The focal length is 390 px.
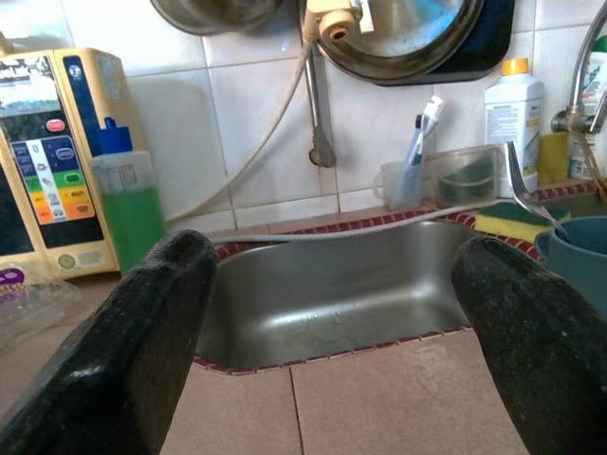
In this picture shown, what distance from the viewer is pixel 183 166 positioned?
0.65 m

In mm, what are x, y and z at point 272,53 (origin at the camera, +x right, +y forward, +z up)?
(-53, 627, 283)

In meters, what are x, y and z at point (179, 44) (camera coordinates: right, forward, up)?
(-0.200, 0.605, 0.289)

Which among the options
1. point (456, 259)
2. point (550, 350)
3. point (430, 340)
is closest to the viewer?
point (550, 350)

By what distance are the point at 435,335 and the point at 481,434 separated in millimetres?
102

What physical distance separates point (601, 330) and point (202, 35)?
663 millimetres

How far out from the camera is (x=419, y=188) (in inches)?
26.08

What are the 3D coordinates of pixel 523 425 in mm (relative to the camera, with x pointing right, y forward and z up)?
(43, 73, -39)

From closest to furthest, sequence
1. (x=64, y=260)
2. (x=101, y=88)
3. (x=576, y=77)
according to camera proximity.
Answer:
(x=101, y=88), (x=64, y=260), (x=576, y=77)

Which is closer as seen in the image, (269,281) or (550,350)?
(550,350)

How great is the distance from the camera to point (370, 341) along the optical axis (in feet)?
1.93

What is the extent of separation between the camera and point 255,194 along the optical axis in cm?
68.3

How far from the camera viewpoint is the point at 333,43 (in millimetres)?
600

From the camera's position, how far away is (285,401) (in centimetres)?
27.0

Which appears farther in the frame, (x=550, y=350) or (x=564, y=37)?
(x=564, y=37)

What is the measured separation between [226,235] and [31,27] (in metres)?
0.42

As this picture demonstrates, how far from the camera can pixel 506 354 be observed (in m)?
0.08

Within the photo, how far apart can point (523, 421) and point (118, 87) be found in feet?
1.76

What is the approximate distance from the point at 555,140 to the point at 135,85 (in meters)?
0.76

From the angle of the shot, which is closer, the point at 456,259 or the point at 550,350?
the point at 550,350

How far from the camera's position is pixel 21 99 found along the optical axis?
0.43 meters

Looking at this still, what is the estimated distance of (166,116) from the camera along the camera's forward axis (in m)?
0.63

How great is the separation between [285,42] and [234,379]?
1.755 ft
